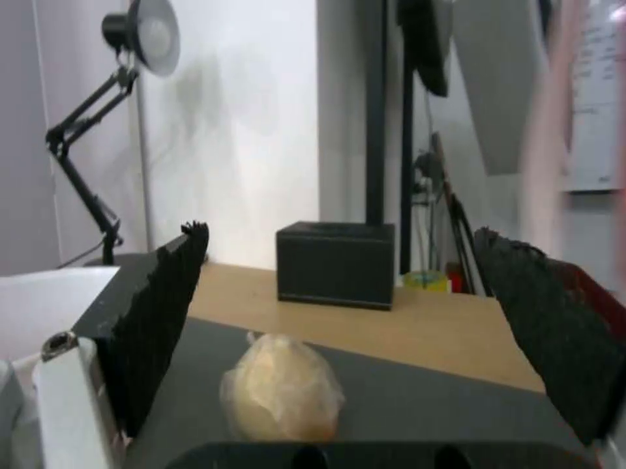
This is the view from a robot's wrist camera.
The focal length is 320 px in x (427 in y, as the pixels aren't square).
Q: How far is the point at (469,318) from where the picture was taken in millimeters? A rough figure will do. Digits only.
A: 491
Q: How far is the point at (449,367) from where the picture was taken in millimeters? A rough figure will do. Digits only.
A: 365
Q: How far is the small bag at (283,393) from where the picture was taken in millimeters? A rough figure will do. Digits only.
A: 255
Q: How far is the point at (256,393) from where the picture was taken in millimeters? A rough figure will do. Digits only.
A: 257
